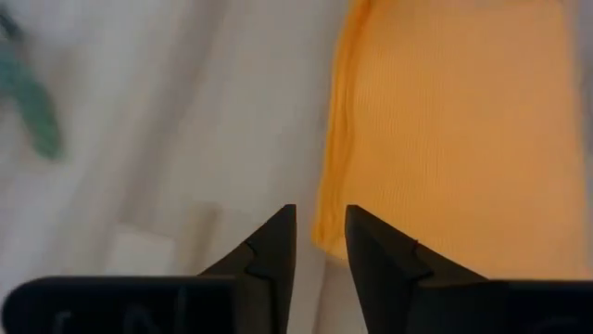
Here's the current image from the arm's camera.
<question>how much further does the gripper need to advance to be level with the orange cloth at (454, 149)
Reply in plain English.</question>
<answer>In the pointing direction, the distance still to close between the jaws and the orange cloth is 84 mm.</answer>
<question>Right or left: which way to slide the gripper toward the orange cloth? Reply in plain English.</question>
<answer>For alignment with the orange cloth, the direction of travel is right.</answer>
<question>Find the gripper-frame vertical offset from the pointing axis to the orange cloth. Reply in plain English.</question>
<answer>For the arm to point straight at the orange cloth, its up/down shift in the gripper's own frame is 3 mm up.</answer>
